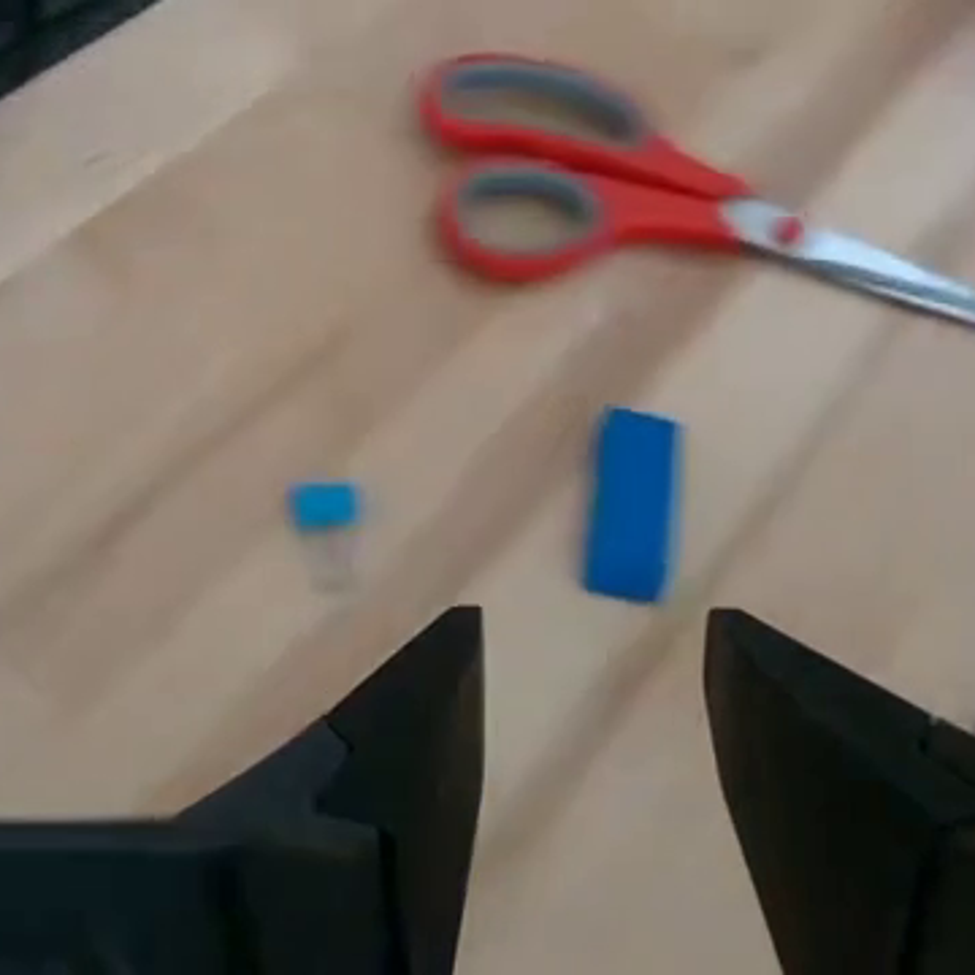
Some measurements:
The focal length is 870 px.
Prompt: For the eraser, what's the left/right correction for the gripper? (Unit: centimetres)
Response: Right: 2.1 cm.

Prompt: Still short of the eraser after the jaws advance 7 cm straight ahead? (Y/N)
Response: Y.

